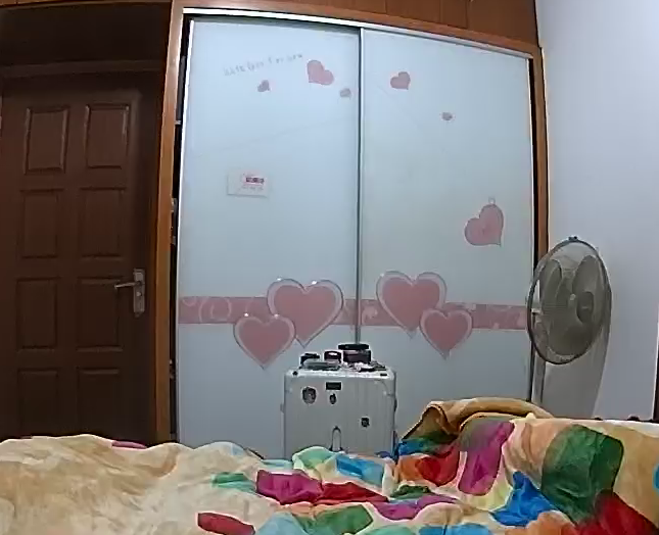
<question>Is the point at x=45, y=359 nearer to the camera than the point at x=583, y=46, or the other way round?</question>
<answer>point at x=583, y=46</answer>
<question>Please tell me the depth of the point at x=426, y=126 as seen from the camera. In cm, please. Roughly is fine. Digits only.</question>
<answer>251</answer>
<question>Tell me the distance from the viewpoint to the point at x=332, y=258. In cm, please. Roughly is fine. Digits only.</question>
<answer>240</answer>
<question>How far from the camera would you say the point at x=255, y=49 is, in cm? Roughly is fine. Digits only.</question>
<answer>240</answer>
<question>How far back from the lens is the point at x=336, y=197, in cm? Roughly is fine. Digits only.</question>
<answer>242</answer>
